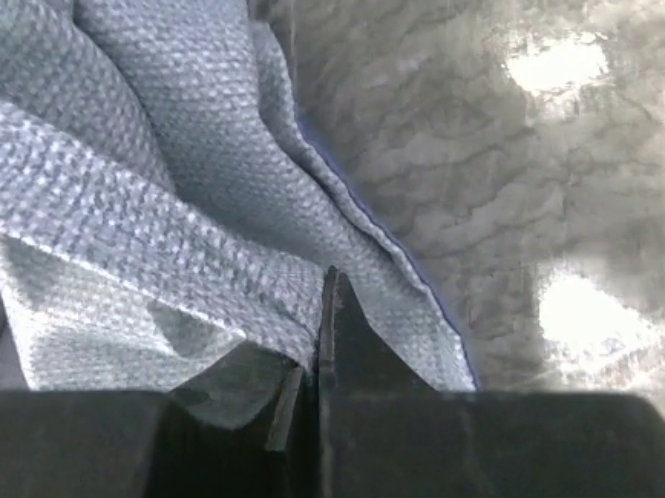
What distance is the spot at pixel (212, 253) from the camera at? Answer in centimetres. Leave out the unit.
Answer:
10.8
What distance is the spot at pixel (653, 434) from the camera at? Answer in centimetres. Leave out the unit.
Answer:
3.3
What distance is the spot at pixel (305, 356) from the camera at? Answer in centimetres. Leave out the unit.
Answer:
9.4
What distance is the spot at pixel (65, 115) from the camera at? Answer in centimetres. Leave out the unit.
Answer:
12.6
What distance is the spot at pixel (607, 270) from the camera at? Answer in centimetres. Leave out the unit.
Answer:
16.0
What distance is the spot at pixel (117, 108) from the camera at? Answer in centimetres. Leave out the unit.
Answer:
13.3
